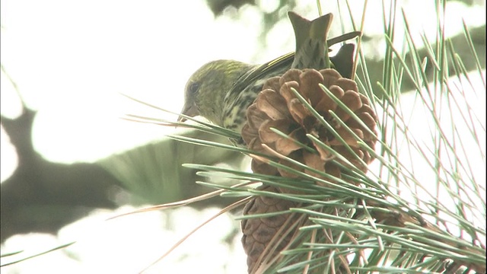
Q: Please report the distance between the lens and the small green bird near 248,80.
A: 453 mm.
